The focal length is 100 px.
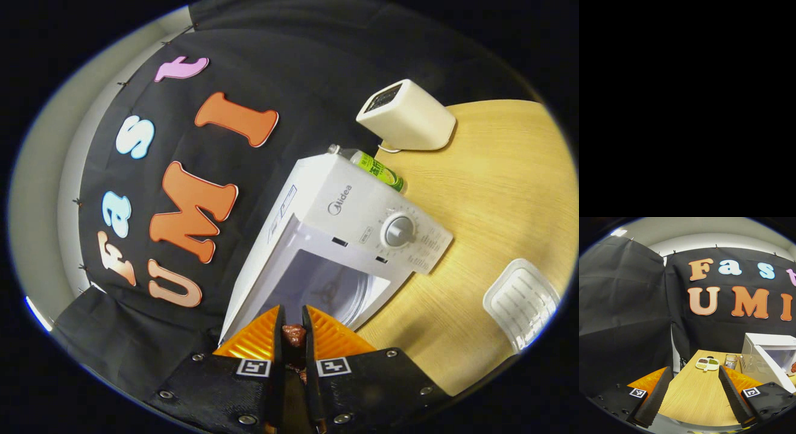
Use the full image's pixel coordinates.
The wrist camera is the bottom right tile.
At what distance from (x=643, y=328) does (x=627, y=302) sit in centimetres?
27.6

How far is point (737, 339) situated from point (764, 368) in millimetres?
653

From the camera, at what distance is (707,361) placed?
0.629 metres

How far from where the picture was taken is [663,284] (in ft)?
3.417

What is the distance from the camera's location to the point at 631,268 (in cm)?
59.4

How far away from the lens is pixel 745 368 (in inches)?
16.09

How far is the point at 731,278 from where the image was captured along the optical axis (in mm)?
760

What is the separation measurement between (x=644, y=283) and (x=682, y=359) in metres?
1.102

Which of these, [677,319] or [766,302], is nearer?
[766,302]

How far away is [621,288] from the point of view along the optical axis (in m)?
0.544

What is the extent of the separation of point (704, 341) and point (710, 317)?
29.7 centimetres

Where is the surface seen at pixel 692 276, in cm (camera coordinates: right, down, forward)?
(3.9, -61.1, 93.5)

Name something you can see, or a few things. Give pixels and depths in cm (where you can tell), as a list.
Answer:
- wooden table (693,398): 30.7 cm
- small clear container (731,361)
- divided dish (707,364): 60.1 cm

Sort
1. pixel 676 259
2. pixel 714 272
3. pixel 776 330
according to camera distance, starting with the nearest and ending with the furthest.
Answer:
1. pixel 776 330
2. pixel 714 272
3. pixel 676 259

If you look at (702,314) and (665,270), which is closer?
(702,314)

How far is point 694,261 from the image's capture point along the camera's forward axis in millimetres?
906

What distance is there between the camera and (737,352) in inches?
32.92

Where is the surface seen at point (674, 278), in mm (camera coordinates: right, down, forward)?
(-164, -649, 1048)
